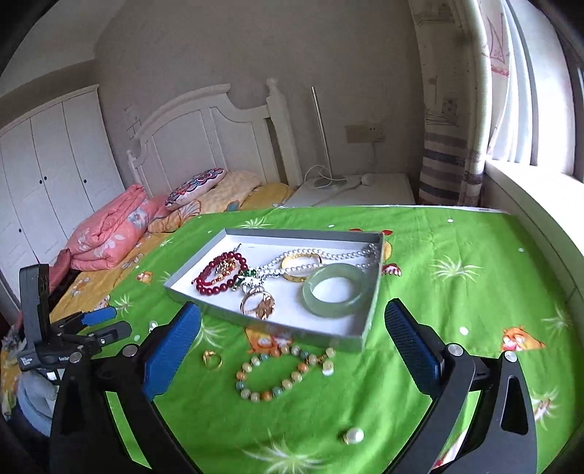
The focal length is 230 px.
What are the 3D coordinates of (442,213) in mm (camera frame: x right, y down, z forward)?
(284, -52, 361)

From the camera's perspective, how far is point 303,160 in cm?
112.6

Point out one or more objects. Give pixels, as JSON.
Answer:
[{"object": "colourful bead bracelet", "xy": [283, 371]}, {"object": "gold ring", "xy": [212, 360]}, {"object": "green bangle", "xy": [337, 290]}, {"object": "grey tray", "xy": [360, 328]}]

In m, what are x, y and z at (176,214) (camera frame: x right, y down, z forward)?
(-0.594, -0.135, 1.029)

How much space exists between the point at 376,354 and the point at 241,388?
0.446 ft

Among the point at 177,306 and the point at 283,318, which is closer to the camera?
the point at 283,318

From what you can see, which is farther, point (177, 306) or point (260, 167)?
point (260, 167)

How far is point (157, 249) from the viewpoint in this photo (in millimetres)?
503

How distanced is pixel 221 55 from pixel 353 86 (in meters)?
0.76

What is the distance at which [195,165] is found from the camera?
1343 mm

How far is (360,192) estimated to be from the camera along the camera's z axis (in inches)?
34.28

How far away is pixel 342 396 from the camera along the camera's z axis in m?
0.16

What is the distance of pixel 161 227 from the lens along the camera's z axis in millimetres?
1067

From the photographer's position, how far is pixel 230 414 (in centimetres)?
16.1

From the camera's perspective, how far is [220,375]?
7.95 inches

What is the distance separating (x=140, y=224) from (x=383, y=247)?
1.28m

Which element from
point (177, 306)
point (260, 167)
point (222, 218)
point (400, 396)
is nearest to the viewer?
point (400, 396)

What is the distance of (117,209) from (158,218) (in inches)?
10.66
